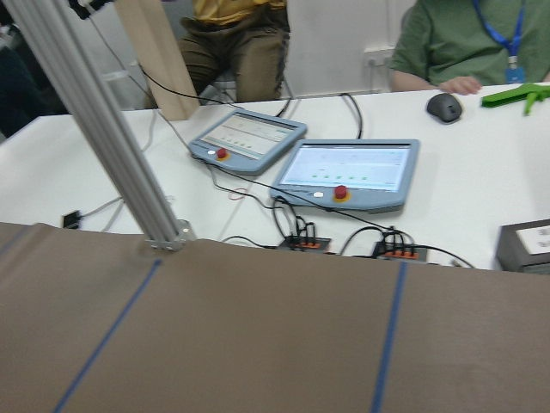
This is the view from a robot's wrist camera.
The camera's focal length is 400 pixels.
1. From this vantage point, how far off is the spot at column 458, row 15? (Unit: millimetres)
1177 mm or so.
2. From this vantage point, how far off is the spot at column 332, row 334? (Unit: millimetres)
506 mm or so.
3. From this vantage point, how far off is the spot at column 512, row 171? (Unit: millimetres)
796 mm or so.
